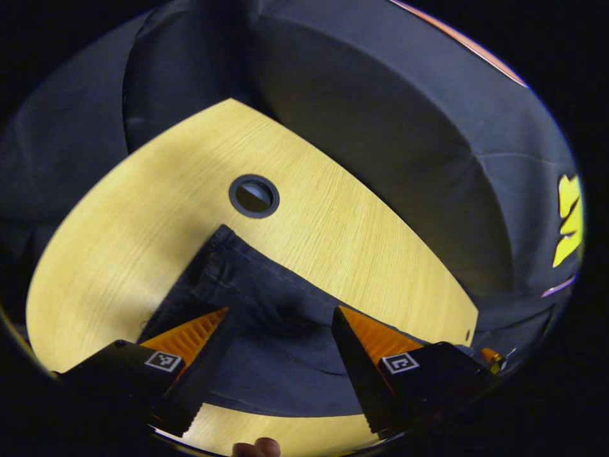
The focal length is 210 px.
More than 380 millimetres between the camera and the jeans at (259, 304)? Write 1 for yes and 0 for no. 0
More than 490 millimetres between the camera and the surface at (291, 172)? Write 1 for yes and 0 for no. 0
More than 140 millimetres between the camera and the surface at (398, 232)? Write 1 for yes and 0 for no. 1
